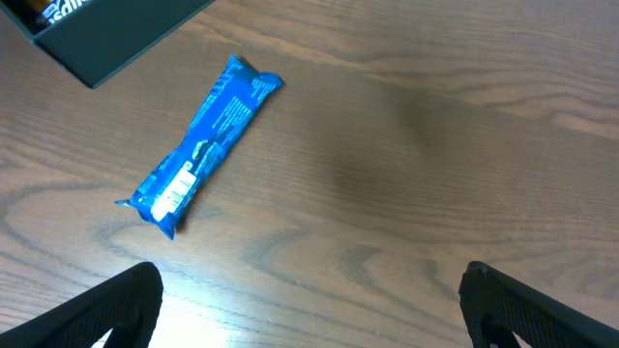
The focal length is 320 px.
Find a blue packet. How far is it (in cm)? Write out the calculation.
Location: (160, 199)
Edge pixels: (145, 220), (253, 68)
Span in the image = sqrt((253 - 145)^2 + (220 - 68)^2) = 186 px
Real span: about 16.8 cm
Depth = focal length * real span / span in the image = 320 * 16.8 / 186 = 28.9 cm
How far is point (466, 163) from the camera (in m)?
0.34
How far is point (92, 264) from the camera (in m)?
0.28
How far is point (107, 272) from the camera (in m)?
0.28
